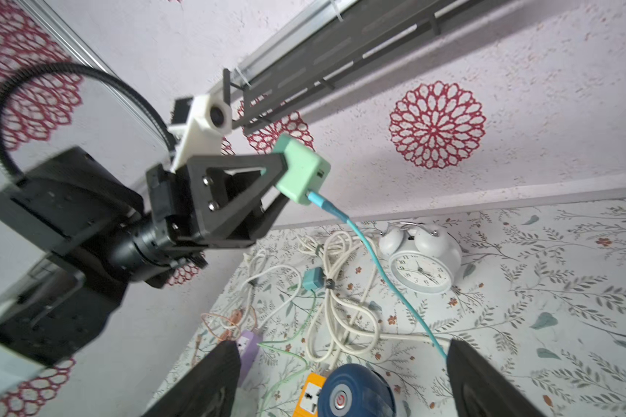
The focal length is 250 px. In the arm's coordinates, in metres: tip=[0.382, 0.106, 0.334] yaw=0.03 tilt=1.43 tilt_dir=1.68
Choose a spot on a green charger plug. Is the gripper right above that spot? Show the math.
Green charger plug: at (306, 174)
Where the gripper would land: below the image
Offset right in the image ≈ -0.022 m
Offset up in the image ≈ 0.127 m
Image right, in the arm's axes = (cos(yaw), sin(yaw)) = (cos(0.03), sin(0.03)) = (1.000, 0.030)
Image up, in the arm's axes = (-sin(yaw), cos(yaw)) = (-0.030, 1.000)
Move = offset right * image right + offset up * image up = -0.022 * (1.000, 0.030) + 0.127 * (-0.030, 1.000) = (-0.026, 0.126) m
Goal = tip + move = (0.382, 0.106) + (-0.026, 0.126) = (0.356, 0.232) m
Distance to move = sqrt((-0.026)^2 + 0.126^2) = 0.129 m
Lined up (within 0.02 m)? 0.129 >= 0.02, so no
